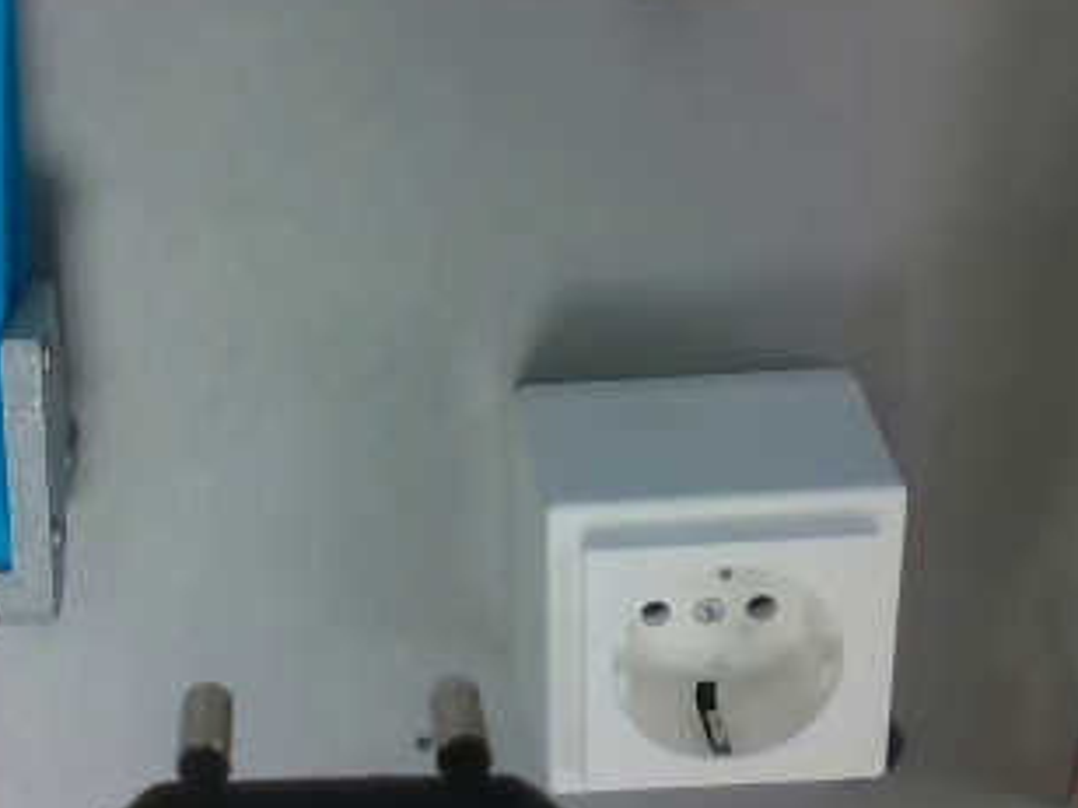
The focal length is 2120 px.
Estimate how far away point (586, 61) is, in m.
0.370
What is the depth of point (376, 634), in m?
0.426
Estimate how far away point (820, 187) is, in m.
0.381
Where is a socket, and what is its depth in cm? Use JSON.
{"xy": [708, 522], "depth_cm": 36.2}
